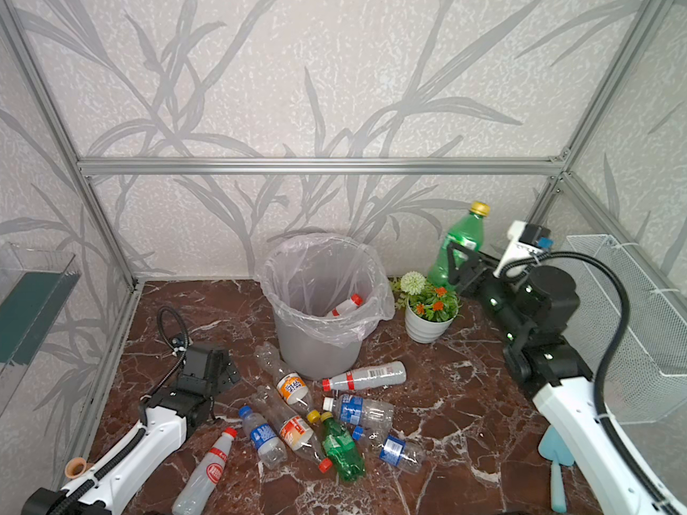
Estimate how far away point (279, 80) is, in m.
0.834
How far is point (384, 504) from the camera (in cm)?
81.8
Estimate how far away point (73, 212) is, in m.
0.976
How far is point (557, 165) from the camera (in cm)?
95.6
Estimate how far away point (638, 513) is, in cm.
39.9
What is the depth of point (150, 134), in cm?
92.1
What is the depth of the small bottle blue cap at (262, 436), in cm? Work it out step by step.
Real size ≈ 16.8 cm
Edges: (245, 404), (280, 468)
Apparent size = sqrt((280 - 245)^2 + (468 - 404)^2) = 73 px
Focal length ≈ 390 px
Distance from the camera = focal length * real size / apparent size = 390 * 16.8 / 73 = 89.8 cm
